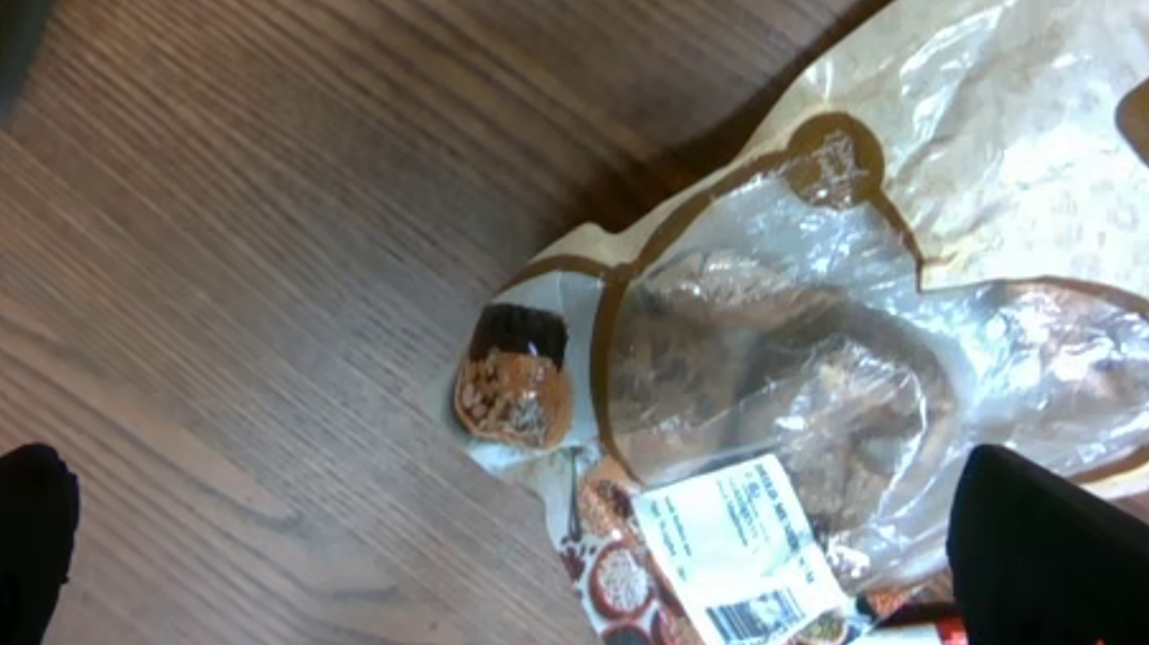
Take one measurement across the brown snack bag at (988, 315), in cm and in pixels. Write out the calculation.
Actual size ≈ 13.4 cm
Opposite edges: (809, 68), (1118, 494)
Apparent size = √((1118 − 809)² + (494 − 68)²) = 526 px
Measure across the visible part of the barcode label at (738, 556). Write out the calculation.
Actual size ≈ 3.8 cm
Opposite edges: (673, 588), (806, 523)
Apparent size = √((806 − 673)² + (588 − 523)²) = 148 px
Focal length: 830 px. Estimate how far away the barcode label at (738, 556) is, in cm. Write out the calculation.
Depth = focal length × actual size ÷ apparent size = 830 × 3.8 ÷ 148 = 21.3 cm
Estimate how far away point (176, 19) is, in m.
0.237
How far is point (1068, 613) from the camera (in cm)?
7.4
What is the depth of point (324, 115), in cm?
23.4
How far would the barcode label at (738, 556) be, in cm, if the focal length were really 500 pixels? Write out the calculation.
Depth = focal length × actual size ÷ apparent size = 500 × 3.8 ÷ 148 = 12.8 cm
